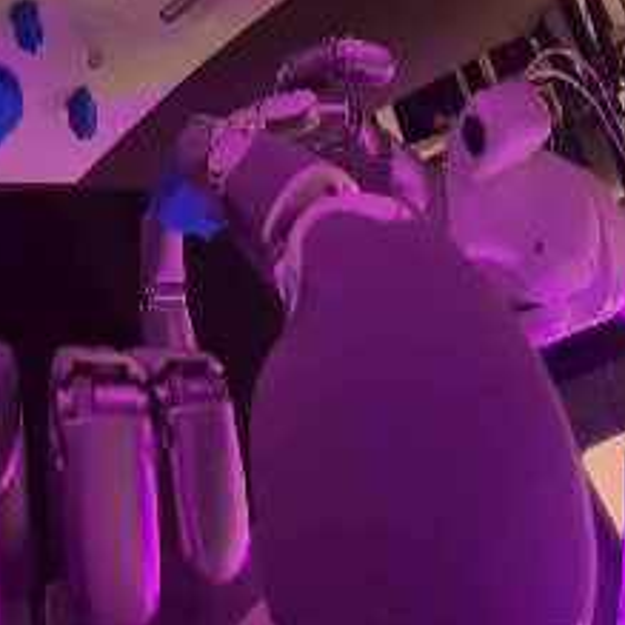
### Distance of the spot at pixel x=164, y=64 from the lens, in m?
0.244

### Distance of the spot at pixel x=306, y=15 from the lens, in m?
0.280

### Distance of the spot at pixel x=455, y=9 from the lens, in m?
0.389

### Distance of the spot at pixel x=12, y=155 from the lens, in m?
0.219

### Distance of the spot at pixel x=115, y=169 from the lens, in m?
0.361

